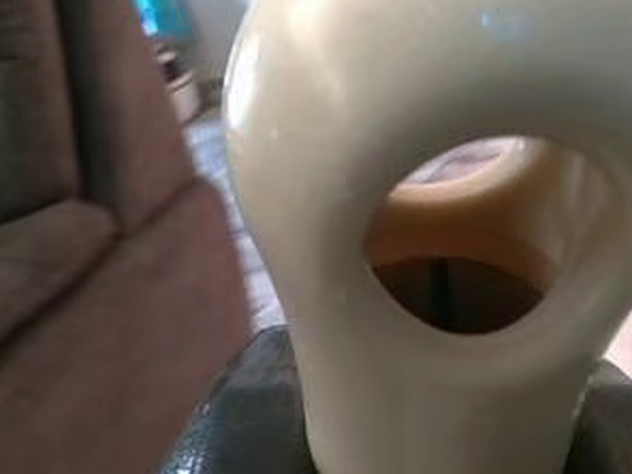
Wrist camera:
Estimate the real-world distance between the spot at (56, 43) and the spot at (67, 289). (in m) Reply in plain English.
0.283m

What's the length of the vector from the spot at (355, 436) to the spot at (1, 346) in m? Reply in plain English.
roughly 0.906m

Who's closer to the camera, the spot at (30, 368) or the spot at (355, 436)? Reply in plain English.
The spot at (355, 436) is the nearer one.

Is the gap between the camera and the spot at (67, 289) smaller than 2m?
yes

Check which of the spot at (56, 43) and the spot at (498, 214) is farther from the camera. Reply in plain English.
The spot at (56, 43), by depth.

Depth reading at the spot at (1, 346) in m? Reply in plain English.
Roughly 0.901m.

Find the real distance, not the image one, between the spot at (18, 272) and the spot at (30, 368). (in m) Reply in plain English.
About 0.102m.

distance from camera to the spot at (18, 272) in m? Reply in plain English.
Somewhere near 0.926m.

